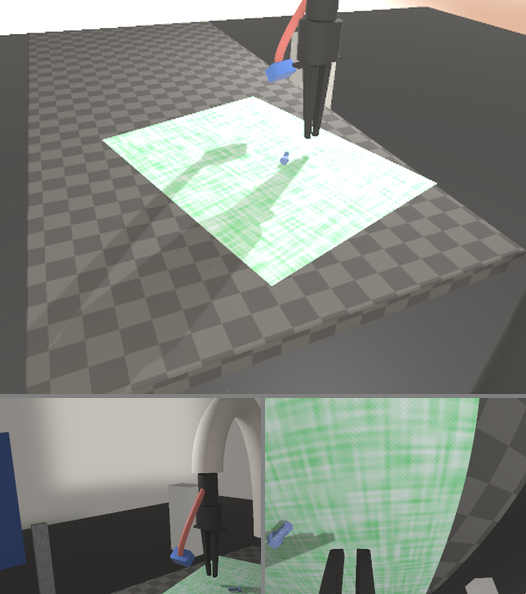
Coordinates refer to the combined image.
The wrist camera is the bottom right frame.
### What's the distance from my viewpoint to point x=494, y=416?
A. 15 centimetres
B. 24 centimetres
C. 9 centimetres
C

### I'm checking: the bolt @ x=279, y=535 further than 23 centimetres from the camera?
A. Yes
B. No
B

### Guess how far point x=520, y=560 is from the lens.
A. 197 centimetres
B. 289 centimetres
A

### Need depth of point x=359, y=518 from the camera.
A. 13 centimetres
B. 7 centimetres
A

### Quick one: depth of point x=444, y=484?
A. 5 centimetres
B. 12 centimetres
B

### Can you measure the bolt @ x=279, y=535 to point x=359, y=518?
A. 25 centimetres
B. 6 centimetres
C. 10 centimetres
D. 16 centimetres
B

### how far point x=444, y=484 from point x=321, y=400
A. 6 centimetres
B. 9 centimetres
B

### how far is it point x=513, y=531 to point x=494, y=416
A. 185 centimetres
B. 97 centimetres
A

